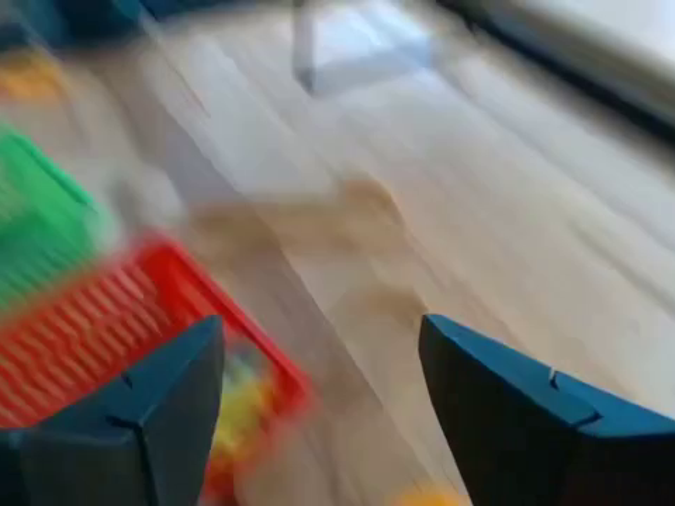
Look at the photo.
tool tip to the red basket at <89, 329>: 15.8 cm
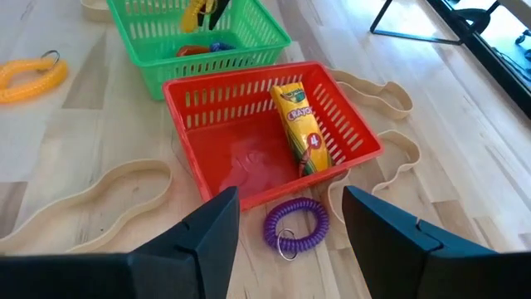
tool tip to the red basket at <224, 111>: 16.2 cm
